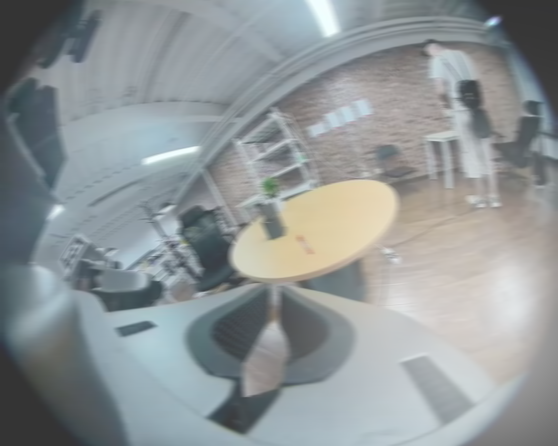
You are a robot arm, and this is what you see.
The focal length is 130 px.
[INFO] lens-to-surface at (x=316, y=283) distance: 1.05m.
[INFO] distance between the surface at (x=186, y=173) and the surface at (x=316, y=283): 4.60m.
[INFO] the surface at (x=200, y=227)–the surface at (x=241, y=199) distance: 2.15m.
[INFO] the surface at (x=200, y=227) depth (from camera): 1.26m.
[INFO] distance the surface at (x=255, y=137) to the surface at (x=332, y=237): 2.22m.
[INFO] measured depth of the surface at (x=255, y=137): 1.94m.
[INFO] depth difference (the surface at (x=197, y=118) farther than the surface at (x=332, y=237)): 1.20m.
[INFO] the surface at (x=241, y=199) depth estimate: 3.29m.
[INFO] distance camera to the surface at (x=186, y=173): 3.52m.
